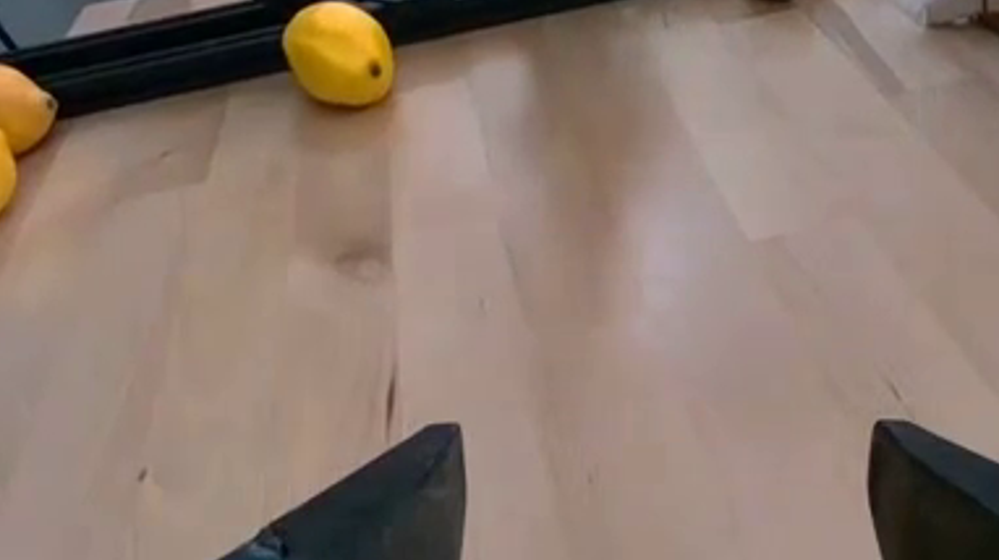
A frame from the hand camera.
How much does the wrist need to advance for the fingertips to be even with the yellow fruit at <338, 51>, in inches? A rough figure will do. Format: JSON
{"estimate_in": 14}
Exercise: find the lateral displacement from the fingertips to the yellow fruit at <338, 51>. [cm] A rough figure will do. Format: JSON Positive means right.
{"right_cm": -13}
